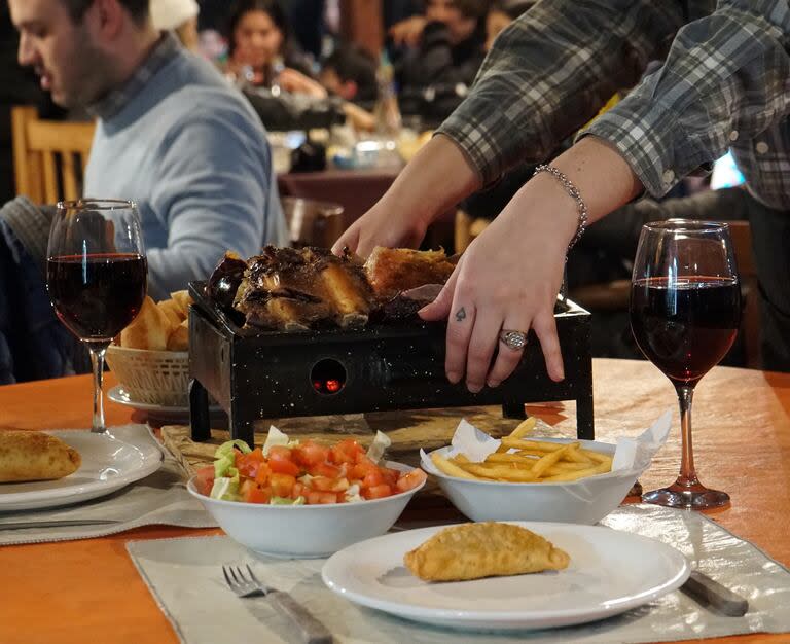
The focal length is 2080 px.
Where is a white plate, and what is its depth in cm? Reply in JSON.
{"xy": [519, 596], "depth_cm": 137.2}
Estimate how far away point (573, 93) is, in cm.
216.7
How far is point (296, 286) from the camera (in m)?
1.729
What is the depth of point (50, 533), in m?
1.588
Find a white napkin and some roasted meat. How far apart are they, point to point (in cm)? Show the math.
White napkin: pixel (621, 453), depth ≈ 154.3 cm
Roasted meat: pixel (326, 287), depth ≈ 173.1 cm
Offset across the image ≈ 25.8 cm
Depth offset = 173.1 − 154.3 = 18.8 cm
Total distance = √(offset across the image² + depth offset²) = √(25.8² + 18.8²) = 31.9 cm
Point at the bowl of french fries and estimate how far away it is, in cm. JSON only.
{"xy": [534, 478], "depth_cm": 152.1}
